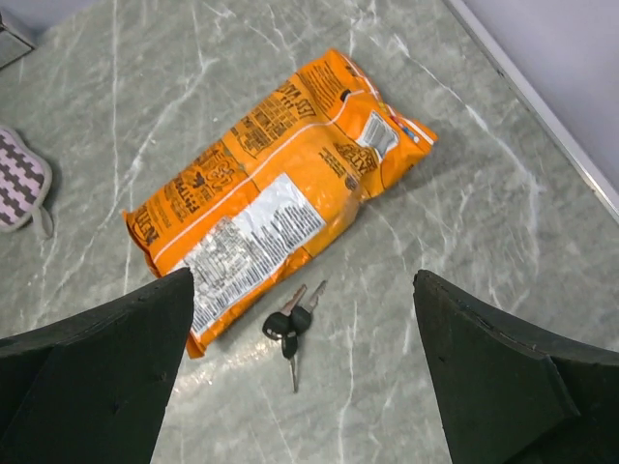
From the lens, the spot at (x=349, y=47) is about 39.6cm away.
From where the picture was taken, the spot at (x=376, y=28) is about 39.5cm away.
The straight-line distance between the spot at (x=125, y=69) and the spot at (x=125, y=349) is 47.2cm.
Measured in 3D, the distance from the spot at (x=541, y=334) to the spot at (x=376, y=28) is 39.0cm.
The difference in camera distance, the spot at (x=378, y=326) minus the spot at (x=125, y=349), is 22.2cm.
For the spot at (x=237, y=108) versus the spot at (x=541, y=334), the deeper object is the spot at (x=237, y=108).
